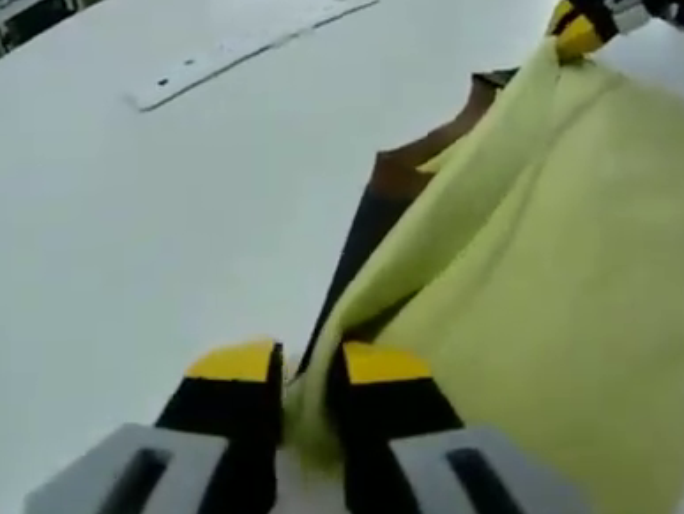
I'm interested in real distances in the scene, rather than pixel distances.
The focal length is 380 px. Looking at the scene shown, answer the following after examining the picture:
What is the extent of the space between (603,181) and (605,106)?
9.5cm

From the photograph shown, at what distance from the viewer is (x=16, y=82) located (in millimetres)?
333

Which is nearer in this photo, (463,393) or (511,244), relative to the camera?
(463,393)

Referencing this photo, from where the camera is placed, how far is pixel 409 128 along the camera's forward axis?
0.214m

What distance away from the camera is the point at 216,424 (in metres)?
0.075

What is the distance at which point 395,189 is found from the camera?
180 mm

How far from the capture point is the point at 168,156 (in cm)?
21.1

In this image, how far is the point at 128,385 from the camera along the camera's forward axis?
13.2cm

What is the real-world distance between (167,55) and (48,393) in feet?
1.062

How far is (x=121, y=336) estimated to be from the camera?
14.4 cm

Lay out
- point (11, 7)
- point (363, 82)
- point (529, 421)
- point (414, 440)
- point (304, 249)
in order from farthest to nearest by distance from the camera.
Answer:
point (11, 7) → point (363, 82) → point (304, 249) → point (529, 421) → point (414, 440)

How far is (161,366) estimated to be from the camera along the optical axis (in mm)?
137

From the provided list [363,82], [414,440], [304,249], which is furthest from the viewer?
[363,82]

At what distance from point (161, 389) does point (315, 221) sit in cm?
10.4

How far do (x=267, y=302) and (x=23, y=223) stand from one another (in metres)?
0.186

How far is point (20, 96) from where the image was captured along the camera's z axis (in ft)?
0.992

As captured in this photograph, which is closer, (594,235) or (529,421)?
(529,421)

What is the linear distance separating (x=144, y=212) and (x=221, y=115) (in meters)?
0.093

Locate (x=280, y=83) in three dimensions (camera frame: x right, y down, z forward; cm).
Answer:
(-4.5, -12.8, 25.3)

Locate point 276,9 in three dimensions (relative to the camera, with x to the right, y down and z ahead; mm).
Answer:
(-70, -279, 352)

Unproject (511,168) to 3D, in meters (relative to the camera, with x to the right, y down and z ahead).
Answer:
(0.089, -0.042, 0.175)

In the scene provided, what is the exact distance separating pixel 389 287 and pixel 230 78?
0.223 meters
